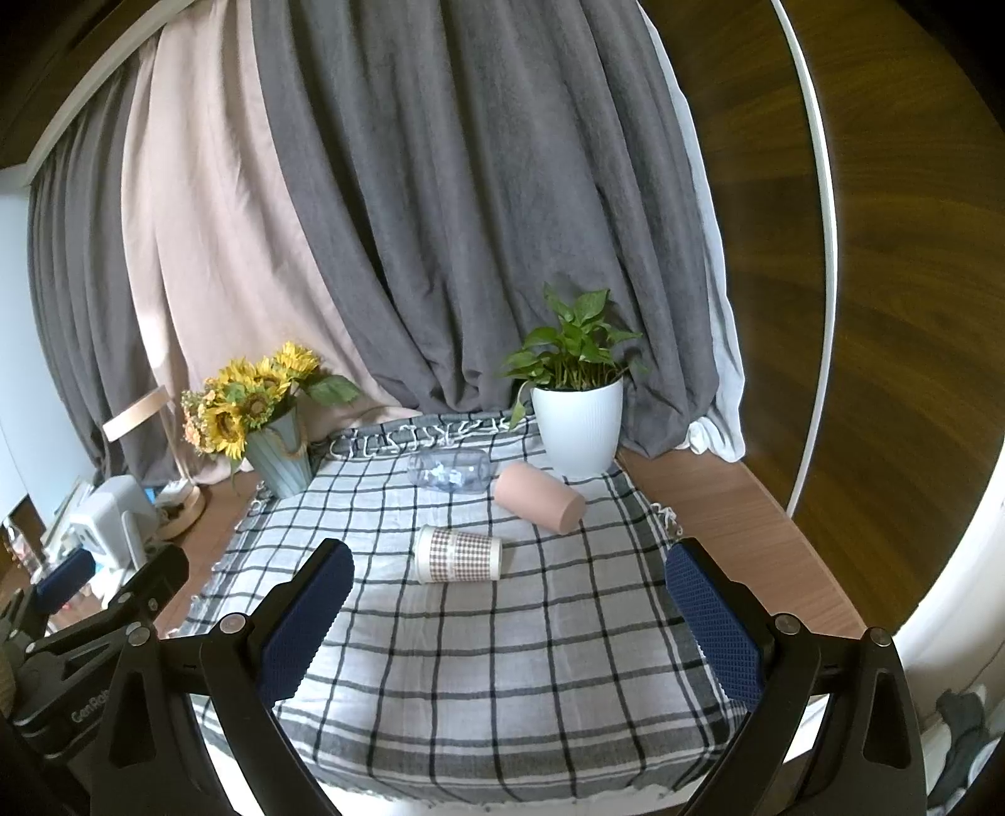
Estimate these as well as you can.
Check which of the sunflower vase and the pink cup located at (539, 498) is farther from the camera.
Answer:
The sunflower vase.
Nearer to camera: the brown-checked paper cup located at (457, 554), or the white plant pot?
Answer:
The brown-checked paper cup.
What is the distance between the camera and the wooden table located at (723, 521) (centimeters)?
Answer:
45.3 cm.
